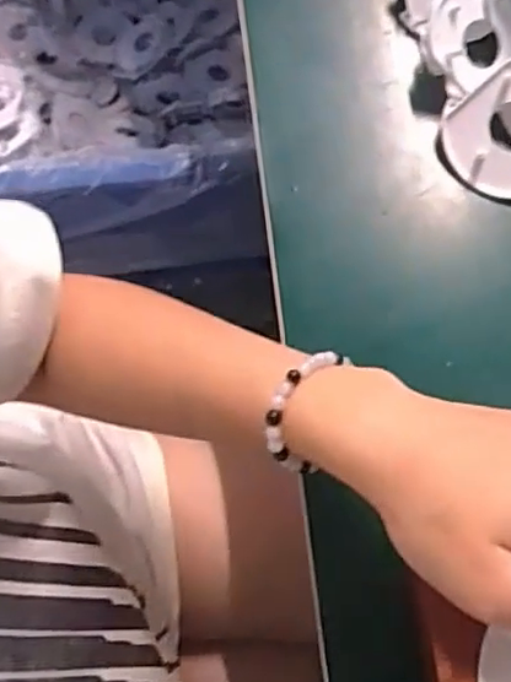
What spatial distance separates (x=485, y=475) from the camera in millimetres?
247

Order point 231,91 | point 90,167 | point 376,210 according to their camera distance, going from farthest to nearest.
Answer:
point 231,91 > point 90,167 > point 376,210

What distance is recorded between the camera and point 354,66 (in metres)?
0.385

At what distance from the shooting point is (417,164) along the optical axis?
0.378 m

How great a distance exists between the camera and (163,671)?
0.441 metres

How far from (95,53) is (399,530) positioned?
74.4cm

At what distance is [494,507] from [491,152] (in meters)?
0.200

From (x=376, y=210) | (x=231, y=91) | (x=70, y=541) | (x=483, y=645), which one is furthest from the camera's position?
(x=231, y=91)

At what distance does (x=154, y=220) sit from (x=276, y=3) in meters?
0.257

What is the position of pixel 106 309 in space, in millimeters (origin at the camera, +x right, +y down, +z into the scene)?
(-65, -16, 344)

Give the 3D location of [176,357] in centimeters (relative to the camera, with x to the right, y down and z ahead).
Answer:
(-3.2, 0.5, 32.8)

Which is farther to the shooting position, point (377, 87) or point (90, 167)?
point (90, 167)

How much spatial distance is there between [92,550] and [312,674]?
201mm

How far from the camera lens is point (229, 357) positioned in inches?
12.69

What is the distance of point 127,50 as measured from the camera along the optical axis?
2.710ft

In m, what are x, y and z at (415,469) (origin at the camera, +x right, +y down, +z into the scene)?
(0.054, 0.042, 0.250)

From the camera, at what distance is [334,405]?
0.898 ft

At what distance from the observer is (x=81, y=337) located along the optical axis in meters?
0.338

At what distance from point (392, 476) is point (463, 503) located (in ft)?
0.082

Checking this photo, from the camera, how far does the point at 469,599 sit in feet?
0.793

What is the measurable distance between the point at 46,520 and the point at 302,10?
30.7 cm

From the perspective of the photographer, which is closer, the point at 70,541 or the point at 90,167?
the point at 70,541

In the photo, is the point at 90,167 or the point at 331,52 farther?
the point at 90,167
